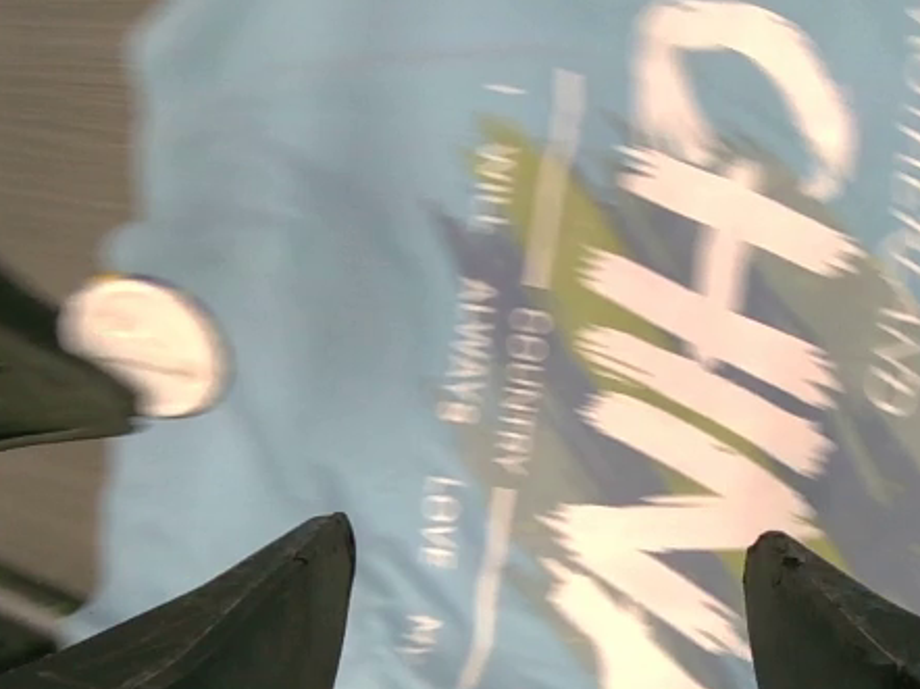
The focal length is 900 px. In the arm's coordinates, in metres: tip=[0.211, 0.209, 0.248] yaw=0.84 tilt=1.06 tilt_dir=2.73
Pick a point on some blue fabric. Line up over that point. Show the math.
Blue fabric: pixel (889, 248)
Spot straight below the gripper: (832, 542)
Offset right in the image ~ 0.025 m
Offset up in the image ~ 0.111 m
Image right, in the arm's axes = (cos(yaw), sin(yaw)) = (cos(0.84), sin(0.84)) = (0.667, 0.745)
Image up, in the arm's axes = (-sin(yaw), cos(yaw)) = (-0.745, 0.667)
Move = offset right * image right + offset up * image up = 0.025 * (0.667, 0.745) + 0.111 * (-0.745, 0.667) = (-0.066, 0.093) m
New position = tip + move = (0.211, 0.209) + (-0.066, 0.093) = (0.145, 0.302) m
Length of the move = sqrt((-0.066)**2 + 0.093**2) = 0.114 m
Lined up to begin with (within 0.02 m)? 0.114 >= 0.02, so no
